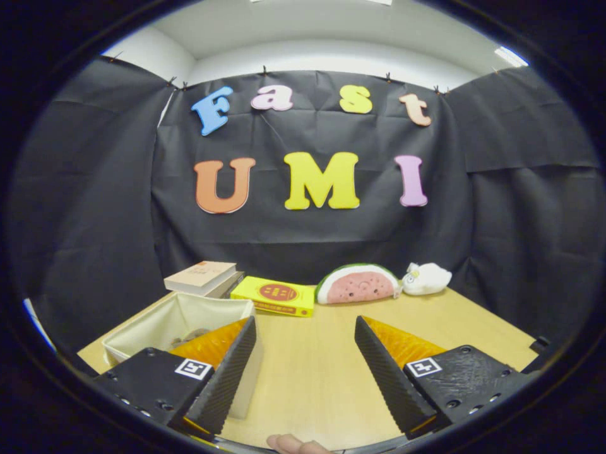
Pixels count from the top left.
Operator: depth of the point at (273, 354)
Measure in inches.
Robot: about 14.2 inches
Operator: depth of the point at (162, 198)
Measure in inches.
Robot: about 35.9 inches
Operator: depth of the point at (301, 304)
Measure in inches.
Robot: about 22.5 inches
